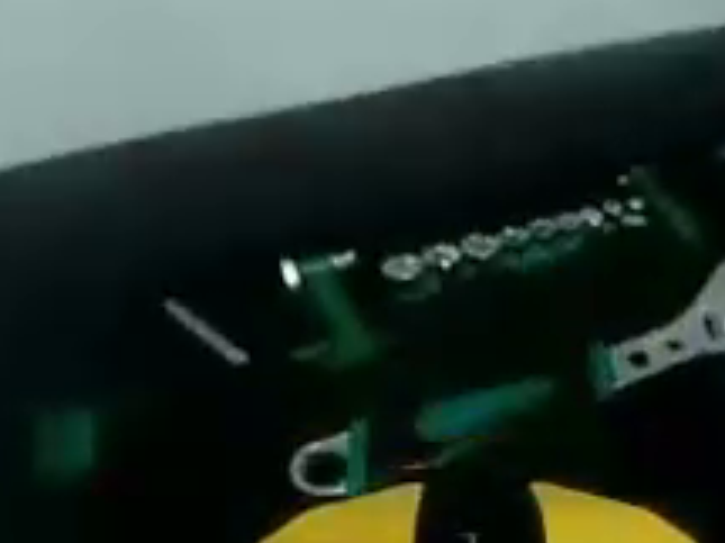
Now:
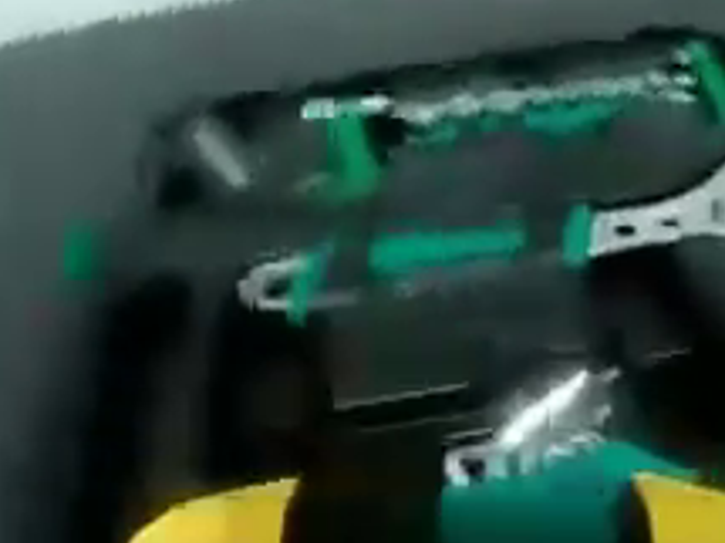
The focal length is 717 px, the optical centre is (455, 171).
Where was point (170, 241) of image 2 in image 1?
[185, 429]
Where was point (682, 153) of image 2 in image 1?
[663, 277]
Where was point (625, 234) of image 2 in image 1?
[640, 363]
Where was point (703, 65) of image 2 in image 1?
[646, 186]
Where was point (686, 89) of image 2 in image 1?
[639, 212]
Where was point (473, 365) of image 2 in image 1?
hidden
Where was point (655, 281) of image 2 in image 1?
[683, 404]
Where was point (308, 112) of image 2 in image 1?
[289, 279]
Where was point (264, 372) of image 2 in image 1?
out of view
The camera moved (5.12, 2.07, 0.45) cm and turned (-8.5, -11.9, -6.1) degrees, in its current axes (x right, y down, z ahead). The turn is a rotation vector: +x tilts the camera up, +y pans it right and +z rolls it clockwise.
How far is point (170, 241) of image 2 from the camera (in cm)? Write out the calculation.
Same point in image 1: (185, 429)
Lens distortion: too large to triangulate
Depth: about 23.4 cm
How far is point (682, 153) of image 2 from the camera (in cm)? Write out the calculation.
Same point in image 1: (663, 277)
Lens distortion: too large to triangulate
Depth: about 25.2 cm
